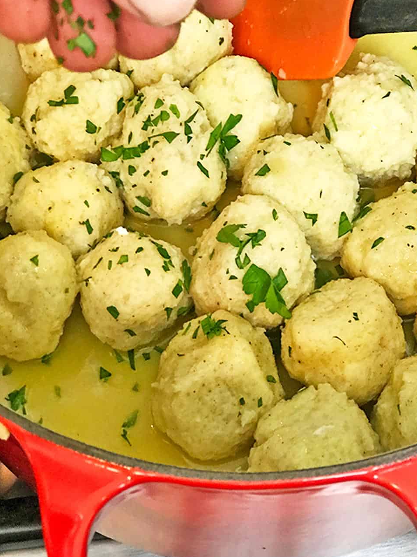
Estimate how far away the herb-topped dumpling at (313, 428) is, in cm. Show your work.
Opposite edges: (248, 456), (377, 437)
Physical size ≈ 3.7 cm
Size in pixels = √((377 − 248)² + (456 − 437)²) = 130 px
Focal length ≈ 1210 px
Distance from the camera = focal length × physical size ÷ size in pixels = 1210 × 3.7 ÷ 130 = 34.4 cm
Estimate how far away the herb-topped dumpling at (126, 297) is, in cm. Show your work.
Opposite edges: (123, 227), (123, 352)
Physical size ≈ 4.0 cm
Size in pixels = 352 − 227 = 125 px
Distance from the camera = focal length × physical size ÷ size in pixels = 1210 × 4.0 ÷ 125 = 38.7 cm
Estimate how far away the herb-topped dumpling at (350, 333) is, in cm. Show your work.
Opposite edges: (360, 277), (360, 405)
Physical size ≈ 4.0 cm
Size in pixels = 405 − 277 = 128 px
Distance from the camera = focal length × physical size ÷ size in pixels = 1210 × 4.0 ÷ 128 = 37.8 cm
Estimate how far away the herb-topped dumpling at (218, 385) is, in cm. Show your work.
Opposite edges: (217, 310), (217, 461)
Physical size ≈ 4.6 cm
Size in pixels = 461 − 310 = 151 px
Distance from the camera = focal length × physical size ÷ size in pixels = 1210 × 4.6 ÷ 151 = 36.9 cm
